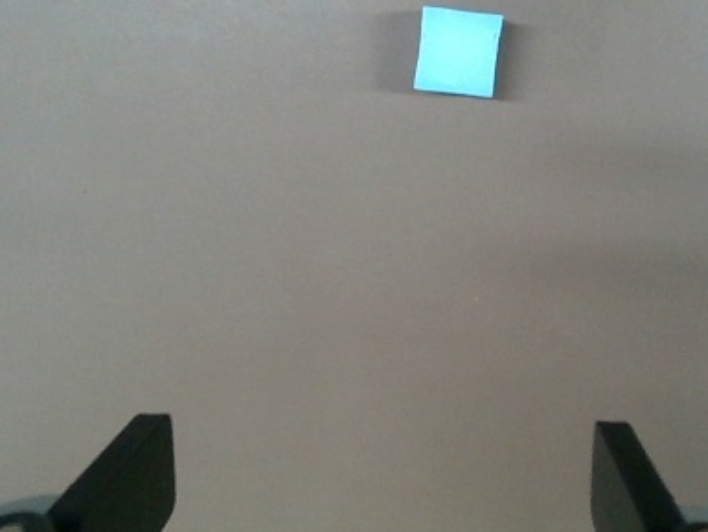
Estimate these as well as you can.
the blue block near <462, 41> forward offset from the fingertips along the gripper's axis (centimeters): 38
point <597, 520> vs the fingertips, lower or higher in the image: lower
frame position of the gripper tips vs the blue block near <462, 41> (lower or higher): lower
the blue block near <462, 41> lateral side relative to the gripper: right
